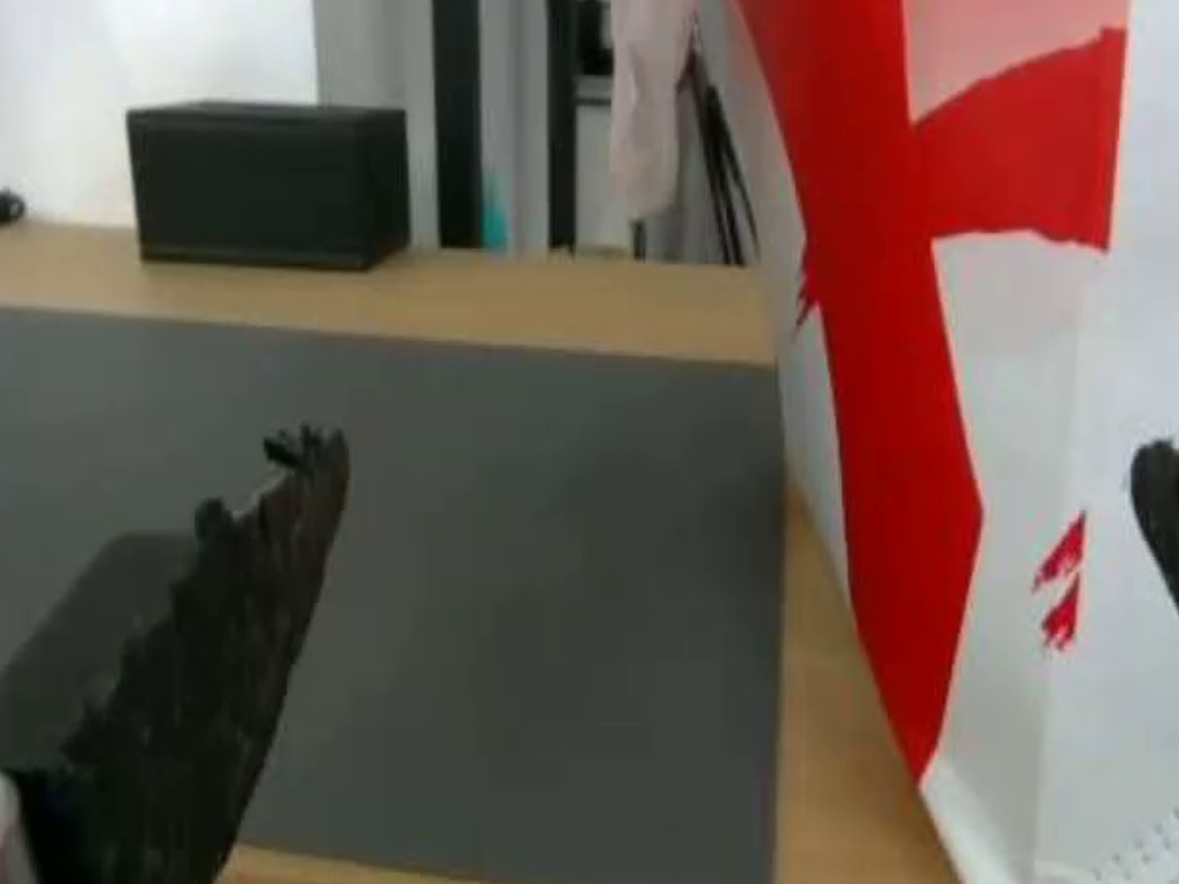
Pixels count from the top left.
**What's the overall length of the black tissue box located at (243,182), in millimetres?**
228 mm

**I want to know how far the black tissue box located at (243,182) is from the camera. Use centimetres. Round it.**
79 cm

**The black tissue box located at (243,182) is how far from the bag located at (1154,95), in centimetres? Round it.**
76 cm

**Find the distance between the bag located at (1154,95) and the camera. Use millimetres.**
188 mm

